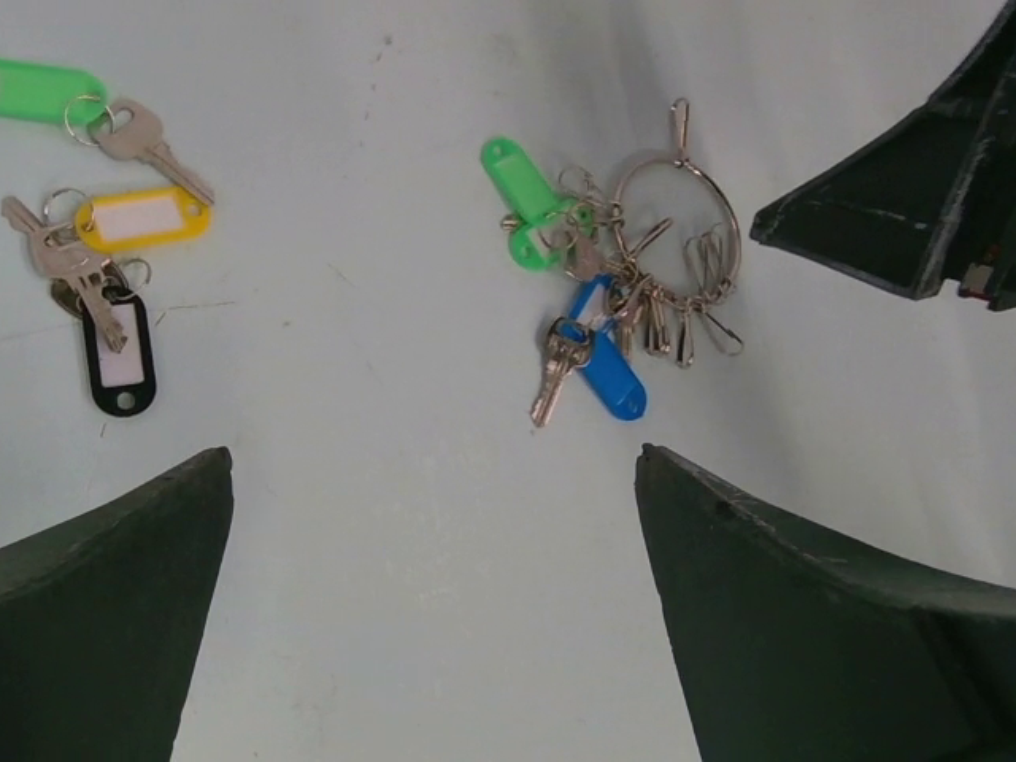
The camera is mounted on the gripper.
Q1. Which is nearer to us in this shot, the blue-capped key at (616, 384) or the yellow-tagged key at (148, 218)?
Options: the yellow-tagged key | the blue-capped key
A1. the yellow-tagged key

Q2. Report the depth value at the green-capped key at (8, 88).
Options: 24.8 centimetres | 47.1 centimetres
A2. 24.8 centimetres

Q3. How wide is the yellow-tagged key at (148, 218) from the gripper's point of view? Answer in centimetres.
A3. 2.1 centimetres

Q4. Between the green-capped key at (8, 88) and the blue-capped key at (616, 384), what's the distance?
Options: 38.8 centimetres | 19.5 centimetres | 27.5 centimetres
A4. 27.5 centimetres

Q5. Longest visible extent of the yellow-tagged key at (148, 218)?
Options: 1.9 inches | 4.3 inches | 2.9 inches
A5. 1.9 inches

